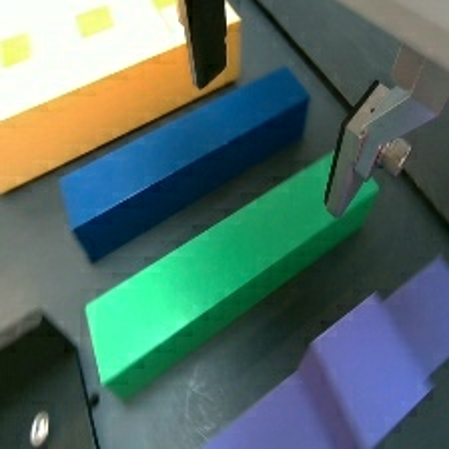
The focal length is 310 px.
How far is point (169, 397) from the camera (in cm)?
19.3
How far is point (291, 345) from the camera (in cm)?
21.0
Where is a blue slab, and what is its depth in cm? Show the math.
Location: (121, 195)
Edges: (71, 223), (304, 90)
Apparent size = sqrt((304 - 71)^2 + (223 - 90)^2) = 268 px
Real size: about 19.6 cm
Depth = focal length * real size / apparent size = 310 * 19.6 / 268 = 22.7 cm
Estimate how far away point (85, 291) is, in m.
0.22
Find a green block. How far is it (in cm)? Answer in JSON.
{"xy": [155, 317], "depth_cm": 17.9}
